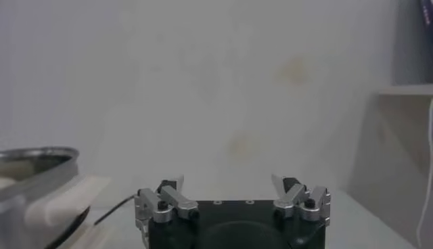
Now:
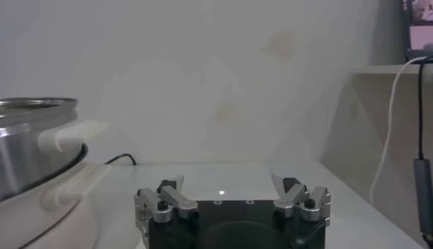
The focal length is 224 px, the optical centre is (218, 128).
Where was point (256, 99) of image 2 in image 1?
[271, 129]
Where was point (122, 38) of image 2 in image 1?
[130, 75]
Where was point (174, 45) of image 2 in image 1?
[182, 79]
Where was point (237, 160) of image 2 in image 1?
[255, 195]
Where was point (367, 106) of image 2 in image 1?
[396, 129]
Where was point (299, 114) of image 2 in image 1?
[320, 142]
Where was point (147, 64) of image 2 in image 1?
[155, 99]
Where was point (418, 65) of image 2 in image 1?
out of view
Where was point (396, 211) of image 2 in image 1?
out of view
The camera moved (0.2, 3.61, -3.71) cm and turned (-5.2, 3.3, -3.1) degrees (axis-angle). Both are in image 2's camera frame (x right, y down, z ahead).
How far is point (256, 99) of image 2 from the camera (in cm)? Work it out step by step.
In image 1: (271, 129)
Lens distortion: small
With the camera's turn undone = (271, 129) rotated by (5.2, -3.3, 3.1) degrees = (258, 111)
Shift in y = 111 - 99 = 12 px
Pixels from centre = 111 - 128 = -17 px
Depth = (focal length * move down - pixels from centre * move ahead) / shift = (224 * 3.61 - (-17) * (-3.71)) / 12 = (808.64 - 63.07) / 12 = 745.57 / 12 = 62.1 cm
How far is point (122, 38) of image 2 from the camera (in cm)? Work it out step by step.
In image 1: (130, 75)
Lens distortion: small
With the camera's turn undone = (130, 75) rotated by (5.2, -3.3, 3.1) degrees = (116, 46)
Shift in y = 46 - 38 = 8 px, too small to triangulate
Depth ≈ 59.1 cm
